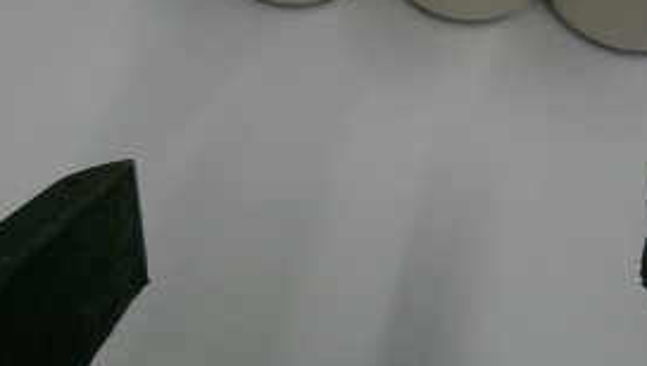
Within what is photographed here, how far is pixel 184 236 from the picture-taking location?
0.733 ft

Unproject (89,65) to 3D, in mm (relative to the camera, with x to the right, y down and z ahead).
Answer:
(-119, -60, 263)

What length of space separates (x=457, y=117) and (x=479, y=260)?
0.231 feet

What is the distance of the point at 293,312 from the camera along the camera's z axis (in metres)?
0.209

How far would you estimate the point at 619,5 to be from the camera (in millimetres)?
234

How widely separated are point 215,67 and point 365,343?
151mm

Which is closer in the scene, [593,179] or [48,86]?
[593,179]

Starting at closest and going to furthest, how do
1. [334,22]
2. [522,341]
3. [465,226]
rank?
[522,341] → [465,226] → [334,22]

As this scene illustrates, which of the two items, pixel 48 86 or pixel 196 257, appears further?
pixel 48 86

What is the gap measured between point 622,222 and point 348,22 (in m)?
0.164

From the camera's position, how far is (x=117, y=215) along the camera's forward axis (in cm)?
7.8

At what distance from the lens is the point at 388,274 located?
0.214 metres

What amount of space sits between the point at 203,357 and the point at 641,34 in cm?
24.9

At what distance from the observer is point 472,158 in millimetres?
236

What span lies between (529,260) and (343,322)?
0.267 feet

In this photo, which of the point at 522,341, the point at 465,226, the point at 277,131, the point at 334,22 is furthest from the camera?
the point at 334,22

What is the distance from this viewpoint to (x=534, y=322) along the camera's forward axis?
0.668 ft

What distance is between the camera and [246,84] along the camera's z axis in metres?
0.256

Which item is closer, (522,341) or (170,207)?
(522,341)

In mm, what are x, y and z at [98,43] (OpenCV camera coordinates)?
(-117, -73, 269)

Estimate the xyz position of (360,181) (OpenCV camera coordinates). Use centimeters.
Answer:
(1.7, -0.1, 23.2)

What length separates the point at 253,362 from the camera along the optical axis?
0.201 meters
